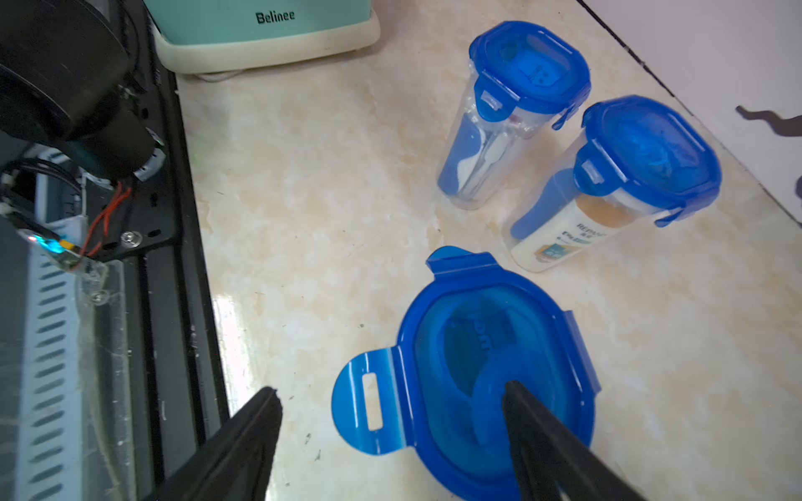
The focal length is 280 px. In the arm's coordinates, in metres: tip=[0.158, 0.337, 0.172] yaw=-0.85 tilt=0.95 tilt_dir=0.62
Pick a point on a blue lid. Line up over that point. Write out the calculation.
Blue lid: at (533, 72)
Spot straight below the gripper: (386, 400)
Gap right in the picture ~ 0.100 m
Gap up in the picture ~ 0.196 m
Picture right, in the arm's axes = (cos(yaw), sin(yaw)) = (cos(-0.85), sin(-0.85)) = (0.660, -0.751)
Picture up, in the arm's axes = (-sin(yaw), cos(yaw)) = (0.751, 0.660)
Move = gap right * picture right + gap up * picture up = 0.100 * (0.660, -0.751) + 0.196 * (0.751, 0.660) = (0.213, 0.054) m
New position = tip + move = (0.158, 0.337) + (0.213, 0.054) = (0.371, 0.391) m
Distance to move = sqrt(0.213**2 + 0.054**2) = 0.220 m
Already lined up (within 0.02 m)? 0.220 >= 0.02, so no
